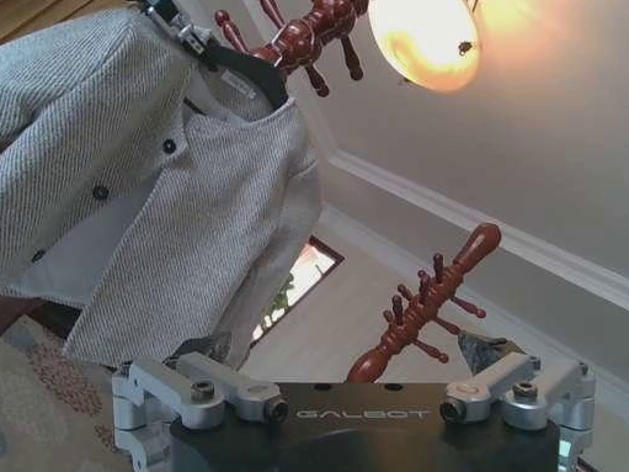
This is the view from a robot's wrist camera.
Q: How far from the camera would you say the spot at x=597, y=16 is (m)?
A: Roughly 1.72 m.
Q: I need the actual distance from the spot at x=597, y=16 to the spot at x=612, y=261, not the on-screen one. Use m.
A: approx 1.45 m
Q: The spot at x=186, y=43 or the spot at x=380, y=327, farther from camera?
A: The spot at x=380, y=327, it's more distant.
